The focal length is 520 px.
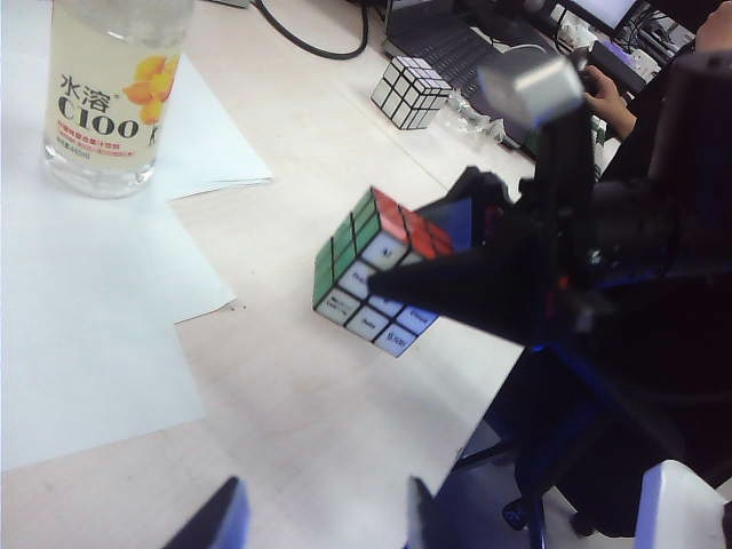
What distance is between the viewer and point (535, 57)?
0.752ft

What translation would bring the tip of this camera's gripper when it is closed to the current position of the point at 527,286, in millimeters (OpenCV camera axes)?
(80, -33, 147)

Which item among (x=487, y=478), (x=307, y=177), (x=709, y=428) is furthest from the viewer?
(x=487, y=478)

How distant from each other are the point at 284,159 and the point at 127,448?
10.99 inches

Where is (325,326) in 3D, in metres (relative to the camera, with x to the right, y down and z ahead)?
(-0.034, 0.034, 0.350)

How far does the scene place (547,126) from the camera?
23.6 centimetres

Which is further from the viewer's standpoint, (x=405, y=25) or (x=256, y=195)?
(x=405, y=25)

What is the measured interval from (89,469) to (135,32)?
0.21m

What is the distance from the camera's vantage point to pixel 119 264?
0.988 feet

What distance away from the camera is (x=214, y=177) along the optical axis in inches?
15.36

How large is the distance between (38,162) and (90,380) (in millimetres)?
154

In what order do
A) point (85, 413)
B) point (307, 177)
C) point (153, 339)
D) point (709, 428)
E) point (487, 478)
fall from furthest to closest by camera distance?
point (487, 478) → point (709, 428) → point (307, 177) → point (153, 339) → point (85, 413)

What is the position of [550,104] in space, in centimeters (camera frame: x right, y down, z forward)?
(7.5, -7.4, 22.4)

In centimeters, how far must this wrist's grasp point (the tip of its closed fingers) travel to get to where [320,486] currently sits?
19.5

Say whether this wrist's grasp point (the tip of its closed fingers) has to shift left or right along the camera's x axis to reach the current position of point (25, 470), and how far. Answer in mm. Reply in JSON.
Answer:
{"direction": "left", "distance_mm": 136}

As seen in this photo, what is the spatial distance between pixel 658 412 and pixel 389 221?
641 millimetres

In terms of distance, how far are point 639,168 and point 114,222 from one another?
1.940 feet

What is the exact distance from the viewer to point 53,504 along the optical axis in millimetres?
212

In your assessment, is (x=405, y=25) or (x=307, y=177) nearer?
(x=307, y=177)

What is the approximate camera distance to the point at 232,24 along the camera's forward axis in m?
0.56

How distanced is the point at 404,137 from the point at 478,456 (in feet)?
2.64

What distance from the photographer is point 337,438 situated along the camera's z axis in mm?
298

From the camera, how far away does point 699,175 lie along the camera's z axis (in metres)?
0.25

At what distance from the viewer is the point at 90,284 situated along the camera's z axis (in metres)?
0.28

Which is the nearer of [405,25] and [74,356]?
[74,356]

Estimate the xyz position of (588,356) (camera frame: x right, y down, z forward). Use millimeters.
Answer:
(296, 112, 726)

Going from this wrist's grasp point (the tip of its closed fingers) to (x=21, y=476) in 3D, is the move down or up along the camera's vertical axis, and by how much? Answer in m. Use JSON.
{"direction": "down", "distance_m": 0.045}
